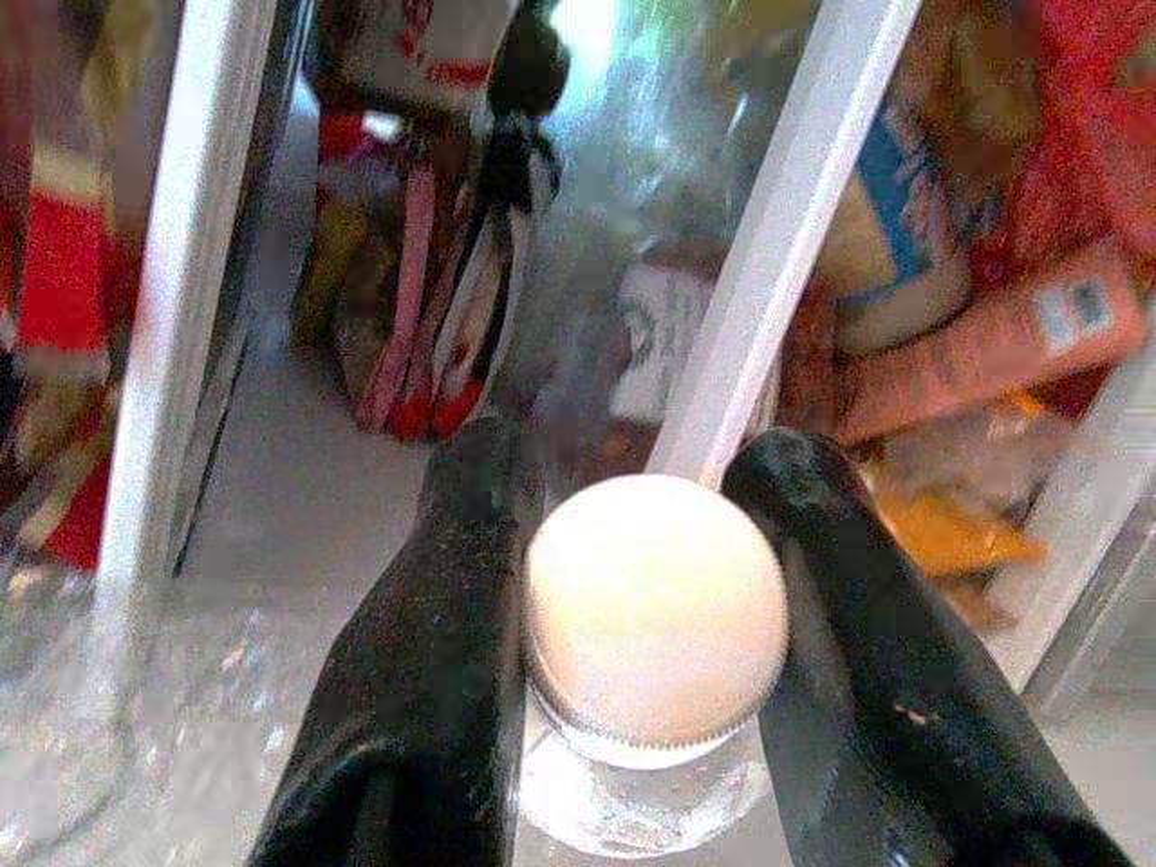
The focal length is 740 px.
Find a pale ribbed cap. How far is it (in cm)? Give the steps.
Location: (656, 605)
Opposite edges: (657, 475), (657, 748)
Size in the image = 748 - 475 = 273 px
True size: about 2.7 cm
Depth = focal length * true size / size in the image = 740 * 2.7 / 273 = 7.3 cm
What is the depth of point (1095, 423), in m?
0.31
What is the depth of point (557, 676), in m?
0.07
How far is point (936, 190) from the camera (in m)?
0.33
